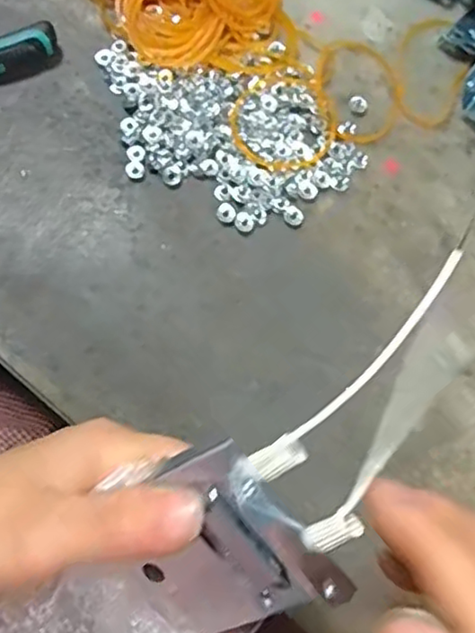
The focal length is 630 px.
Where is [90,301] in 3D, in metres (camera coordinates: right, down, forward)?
(-0.073, -0.009, 0.302)

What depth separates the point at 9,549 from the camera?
0.19 meters

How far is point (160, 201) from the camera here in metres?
0.32

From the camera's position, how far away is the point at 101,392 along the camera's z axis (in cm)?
29.1

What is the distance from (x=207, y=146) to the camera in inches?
12.50

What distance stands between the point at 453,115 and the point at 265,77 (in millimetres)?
102

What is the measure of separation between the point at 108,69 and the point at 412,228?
0.18 m

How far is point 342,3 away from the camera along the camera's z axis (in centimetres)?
35.3

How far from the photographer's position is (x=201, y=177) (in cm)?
31.9

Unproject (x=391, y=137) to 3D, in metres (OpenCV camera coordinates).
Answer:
(0.078, -0.095, 0.337)

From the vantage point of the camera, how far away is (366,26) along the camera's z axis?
352mm

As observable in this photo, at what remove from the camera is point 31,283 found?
0.30 m

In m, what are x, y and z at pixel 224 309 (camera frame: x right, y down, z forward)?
(-0.008, -0.005, 0.309)

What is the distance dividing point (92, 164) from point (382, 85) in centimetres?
16.1

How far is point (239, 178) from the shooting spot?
12.49 inches
